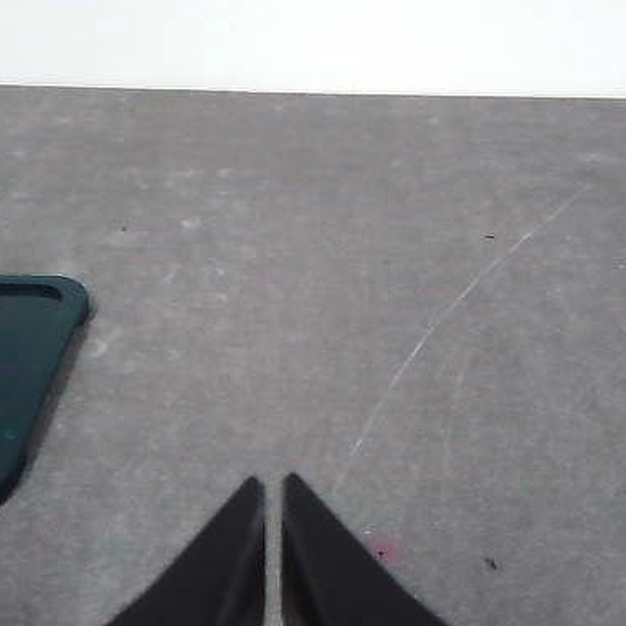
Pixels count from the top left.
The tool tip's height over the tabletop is 115 mm.
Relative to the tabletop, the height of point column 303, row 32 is 56 mm.
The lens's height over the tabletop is 208 mm.
